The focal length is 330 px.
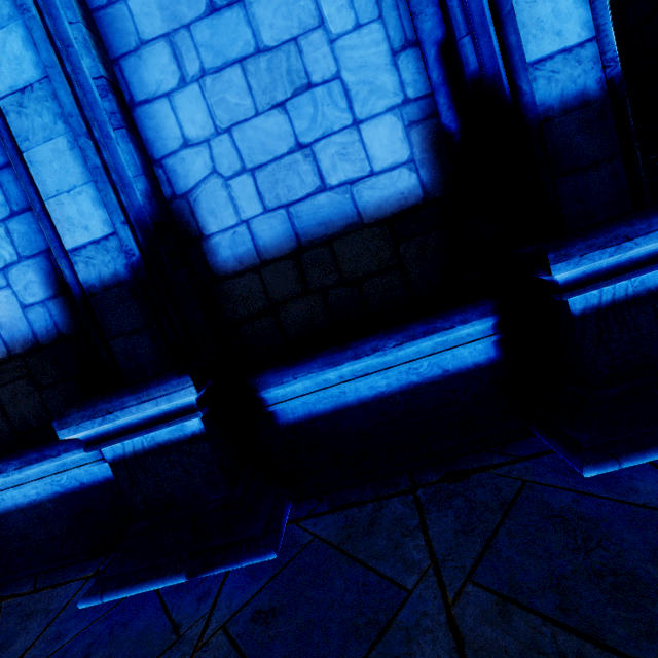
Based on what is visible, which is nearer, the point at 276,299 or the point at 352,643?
the point at 352,643

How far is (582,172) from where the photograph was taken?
1.94m

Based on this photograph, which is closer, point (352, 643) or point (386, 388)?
point (352, 643)

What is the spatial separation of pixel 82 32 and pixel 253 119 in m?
1.17

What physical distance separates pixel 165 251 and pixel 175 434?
1265mm

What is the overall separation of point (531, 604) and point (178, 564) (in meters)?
1.92

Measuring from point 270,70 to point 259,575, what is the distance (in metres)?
3.23

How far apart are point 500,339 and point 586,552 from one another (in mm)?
1279

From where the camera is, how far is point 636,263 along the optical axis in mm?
1772

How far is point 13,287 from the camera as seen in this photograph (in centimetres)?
268

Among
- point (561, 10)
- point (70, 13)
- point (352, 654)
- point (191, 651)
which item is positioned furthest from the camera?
point (70, 13)

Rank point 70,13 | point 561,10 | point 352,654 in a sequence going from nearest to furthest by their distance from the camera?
point 352,654, point 561,10, point 70,13

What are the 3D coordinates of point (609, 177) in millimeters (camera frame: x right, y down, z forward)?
(1651, -894, 1938)

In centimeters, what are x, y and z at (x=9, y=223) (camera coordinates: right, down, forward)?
(-252, -83, 260)

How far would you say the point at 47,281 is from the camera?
8.70 feet

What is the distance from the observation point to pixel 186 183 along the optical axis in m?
2.46

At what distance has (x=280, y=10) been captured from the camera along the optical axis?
7.31 feet

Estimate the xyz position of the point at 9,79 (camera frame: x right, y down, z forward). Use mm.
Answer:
(-1999, -1562, 2061)

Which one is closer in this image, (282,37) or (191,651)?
(191,651)

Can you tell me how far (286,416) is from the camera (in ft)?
8.26

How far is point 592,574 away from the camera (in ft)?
4.26

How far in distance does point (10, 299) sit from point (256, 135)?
2409mm

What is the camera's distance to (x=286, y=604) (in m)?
1.63
